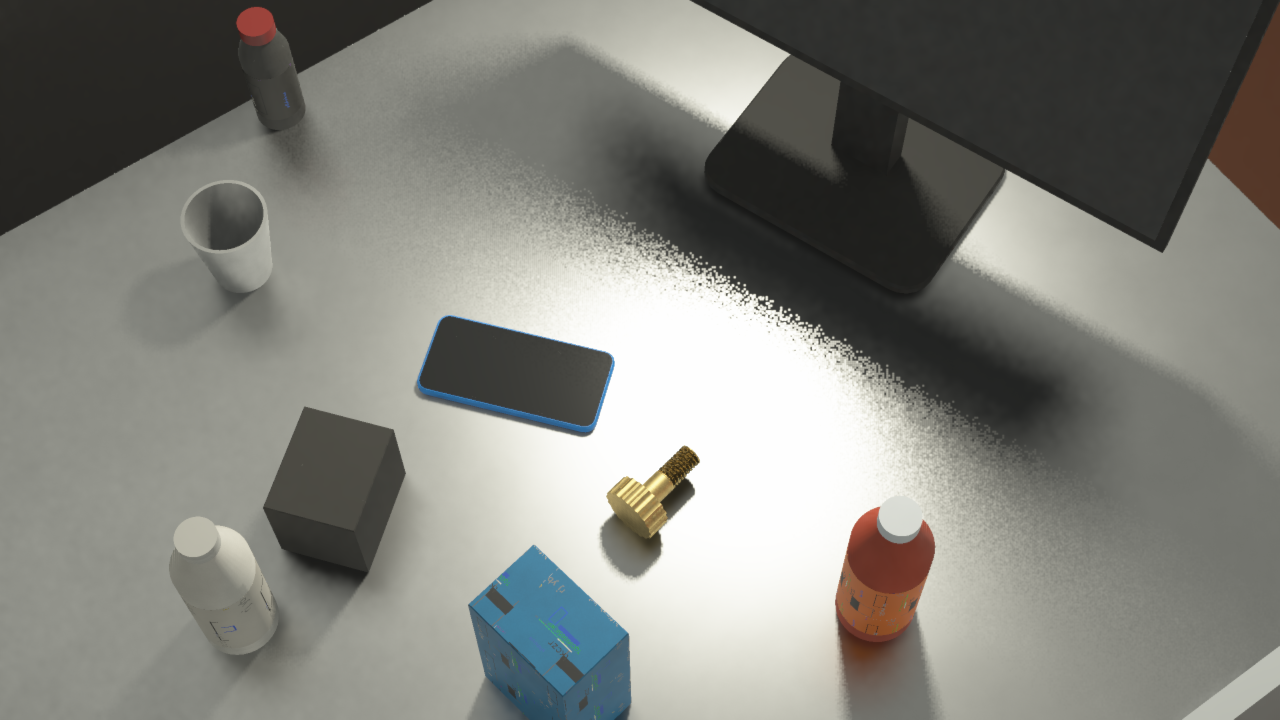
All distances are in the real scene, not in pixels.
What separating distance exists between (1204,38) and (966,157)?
1.278ft

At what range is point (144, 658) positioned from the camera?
56.41 inches

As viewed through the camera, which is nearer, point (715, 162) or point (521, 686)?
point (521, 686)

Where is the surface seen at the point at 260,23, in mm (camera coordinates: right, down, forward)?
(-311, -275, 1555)

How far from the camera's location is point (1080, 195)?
4.794 ft

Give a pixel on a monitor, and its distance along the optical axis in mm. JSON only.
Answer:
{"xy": [991, 89], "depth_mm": 1425}

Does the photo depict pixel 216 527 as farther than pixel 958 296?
No

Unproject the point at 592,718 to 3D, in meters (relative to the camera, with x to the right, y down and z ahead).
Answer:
(-0.034, 0.256, 1.356)

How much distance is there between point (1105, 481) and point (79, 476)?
0.810 metres

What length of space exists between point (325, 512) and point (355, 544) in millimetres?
36

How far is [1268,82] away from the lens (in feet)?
8.569

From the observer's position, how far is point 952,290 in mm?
1577

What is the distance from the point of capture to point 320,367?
154.7 centimetres

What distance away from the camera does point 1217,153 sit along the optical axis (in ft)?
8.393

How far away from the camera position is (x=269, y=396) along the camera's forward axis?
153.5cm

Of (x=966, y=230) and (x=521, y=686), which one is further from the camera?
(x=966, y=230)

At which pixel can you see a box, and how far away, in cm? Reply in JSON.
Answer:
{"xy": [335, 489], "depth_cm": 140.7}

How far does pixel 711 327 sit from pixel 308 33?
61.7 centimetres

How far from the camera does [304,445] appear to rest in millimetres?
1424
